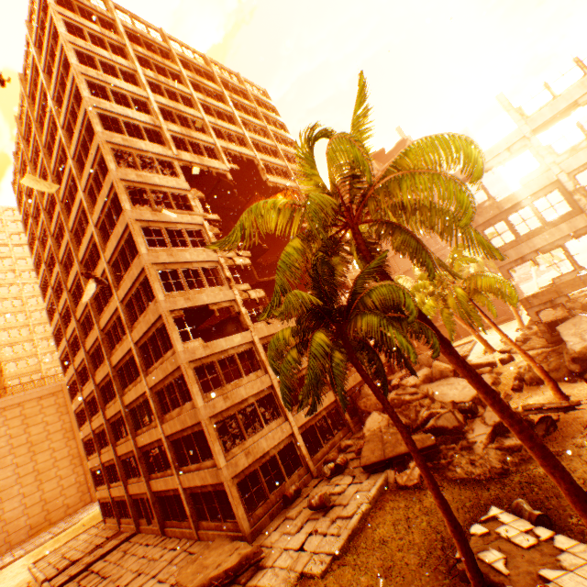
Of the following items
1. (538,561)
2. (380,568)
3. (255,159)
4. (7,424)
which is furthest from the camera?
(7,424)

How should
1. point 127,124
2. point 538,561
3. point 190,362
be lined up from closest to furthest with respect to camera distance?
1. point 538,561
2. point 190,362
3. point 127,124

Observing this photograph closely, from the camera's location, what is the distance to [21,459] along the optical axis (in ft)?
133

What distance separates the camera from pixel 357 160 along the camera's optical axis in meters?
5.86

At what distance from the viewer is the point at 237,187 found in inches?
1336

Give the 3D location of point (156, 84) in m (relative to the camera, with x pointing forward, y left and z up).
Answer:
(25.12, 11.74, 17.86)

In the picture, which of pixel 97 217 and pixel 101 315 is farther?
pixel 101 315

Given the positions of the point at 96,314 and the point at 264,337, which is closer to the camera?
the point at 264,337

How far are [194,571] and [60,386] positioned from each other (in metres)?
48.1

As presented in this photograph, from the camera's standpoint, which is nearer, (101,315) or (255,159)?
(101,315)

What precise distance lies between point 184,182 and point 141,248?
24.2ft

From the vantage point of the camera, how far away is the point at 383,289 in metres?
6.11

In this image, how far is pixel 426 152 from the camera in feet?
23.1

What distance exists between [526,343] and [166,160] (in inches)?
1200

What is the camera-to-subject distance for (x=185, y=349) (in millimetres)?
15594

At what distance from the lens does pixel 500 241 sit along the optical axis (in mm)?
59875

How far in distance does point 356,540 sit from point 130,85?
31.5m

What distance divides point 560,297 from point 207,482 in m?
22.3

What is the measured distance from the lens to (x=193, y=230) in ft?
66.3

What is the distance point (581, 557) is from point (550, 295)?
15.0 m

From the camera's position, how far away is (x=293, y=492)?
15.3 metres

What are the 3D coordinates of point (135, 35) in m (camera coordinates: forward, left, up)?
(26.42, 14.24, 23.24)

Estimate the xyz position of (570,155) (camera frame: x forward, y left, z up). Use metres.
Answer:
(16.25, -15.36, 7.64)
